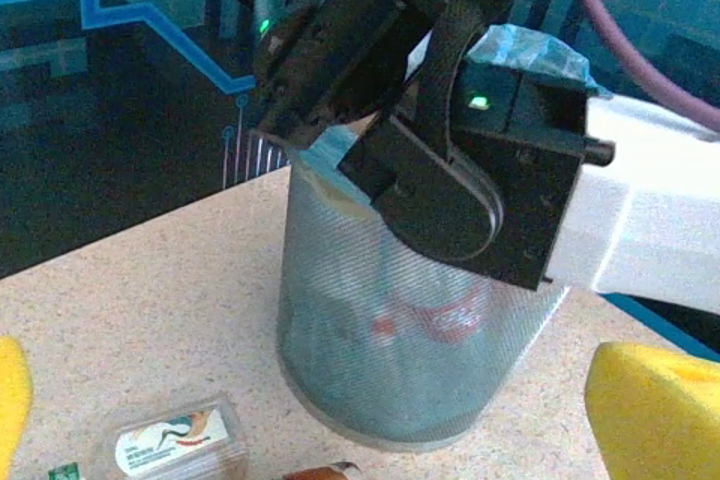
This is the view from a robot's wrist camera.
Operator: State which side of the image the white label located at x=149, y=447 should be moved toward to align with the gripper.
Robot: right
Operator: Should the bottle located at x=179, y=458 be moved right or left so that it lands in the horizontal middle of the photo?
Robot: right
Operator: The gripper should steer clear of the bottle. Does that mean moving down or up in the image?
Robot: up
